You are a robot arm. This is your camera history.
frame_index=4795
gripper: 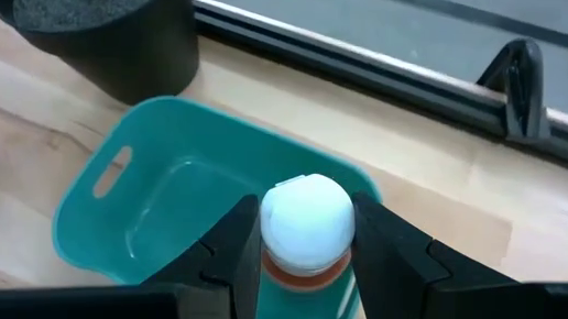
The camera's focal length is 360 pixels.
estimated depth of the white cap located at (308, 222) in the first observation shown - 9.5 cm.
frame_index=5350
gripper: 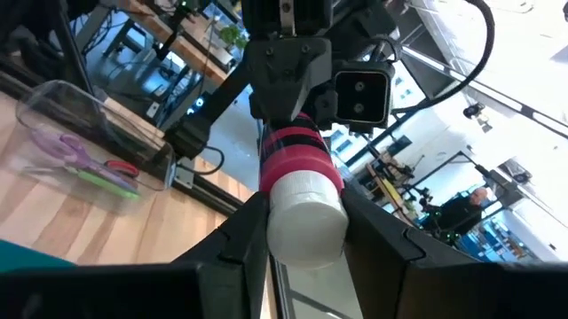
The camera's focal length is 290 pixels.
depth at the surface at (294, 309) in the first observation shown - 20.7 cm.
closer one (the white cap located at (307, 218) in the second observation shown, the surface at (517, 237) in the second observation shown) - The white cap located at (307, 218) in the second observation shown.
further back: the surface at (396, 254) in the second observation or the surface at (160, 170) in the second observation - The surface at (160, 170) in the second observation.
